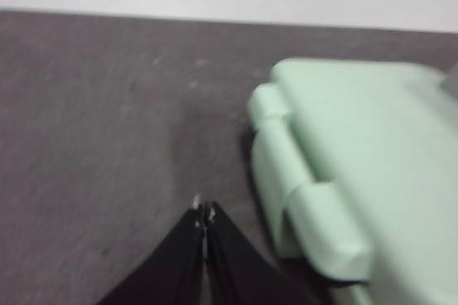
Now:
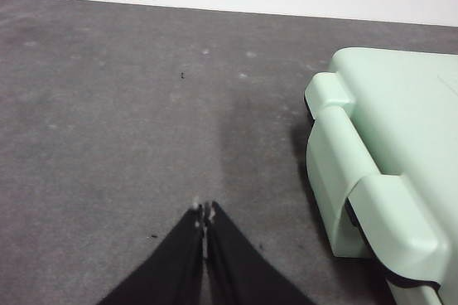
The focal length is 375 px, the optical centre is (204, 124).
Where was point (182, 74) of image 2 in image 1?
[132, 85]
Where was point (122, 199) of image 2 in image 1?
[73, 217]
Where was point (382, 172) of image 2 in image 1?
[317, 179]
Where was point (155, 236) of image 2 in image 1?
[107, 252]
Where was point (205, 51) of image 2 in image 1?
[156, 61]
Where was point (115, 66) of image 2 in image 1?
[63, 79]
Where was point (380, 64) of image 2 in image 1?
[316, 74]
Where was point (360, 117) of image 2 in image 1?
[297, 126]
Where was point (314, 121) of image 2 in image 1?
[256, 132]
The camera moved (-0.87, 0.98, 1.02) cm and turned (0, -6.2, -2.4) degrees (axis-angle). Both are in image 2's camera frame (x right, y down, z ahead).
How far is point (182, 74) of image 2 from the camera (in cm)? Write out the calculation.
Same point in image 1: (132, 85)
Lens distortion: small
With the camera's turn undone = (132, 85) rotated by (0, 6.2, 2.4) degrees = (175, 83)
Disparity in y = 83 - 74 = 9 px, too small to triangulate
Estimated depth ≈ 45.9 cm
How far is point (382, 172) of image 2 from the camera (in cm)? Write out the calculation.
Same point in image 1: (317, 179)
Lens distortion: small
With the camera's turn undone = (317, 179) rotated by (0, 6.2, 2.4) degrees = (360, 187)
Disparity in x = 360 - 382 = -22 px
Pixels from centre = 360 - 204 = 156 px
Depth = (focal length × move right - pixels from centre × move ahead) / disparity = (375 × (-0.87) - 156 × 1.02) / (-22) = (-326.25 - 159.12) / (-22) = -485.37 / (-22) = 22.1 cm
